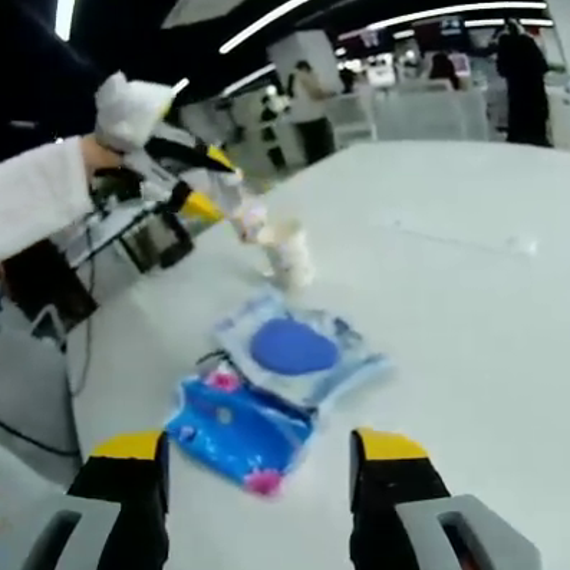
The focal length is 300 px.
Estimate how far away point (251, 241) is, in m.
0.453
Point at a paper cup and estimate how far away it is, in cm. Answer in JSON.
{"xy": [285, 243], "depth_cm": 38.6}
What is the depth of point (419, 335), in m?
0.277
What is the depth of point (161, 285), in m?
0.646
